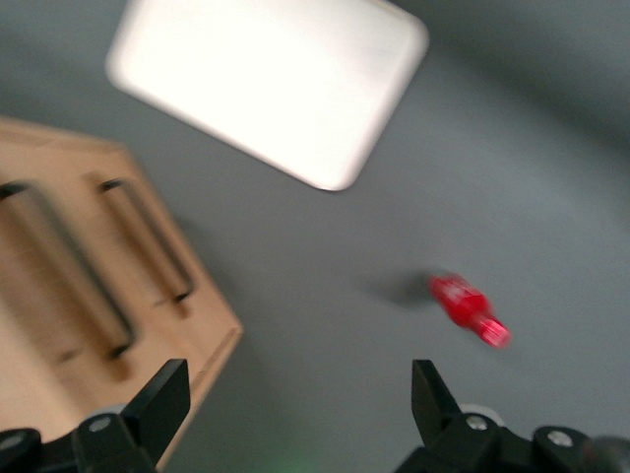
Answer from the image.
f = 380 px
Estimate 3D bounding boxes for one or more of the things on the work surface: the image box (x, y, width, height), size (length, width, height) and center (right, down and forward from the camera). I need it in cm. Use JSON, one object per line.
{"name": "red bottle", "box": [428, 274, 83, 74], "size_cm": [5.4, 5.3, 15.3], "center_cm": [19.9, 9.2, 50.8]}

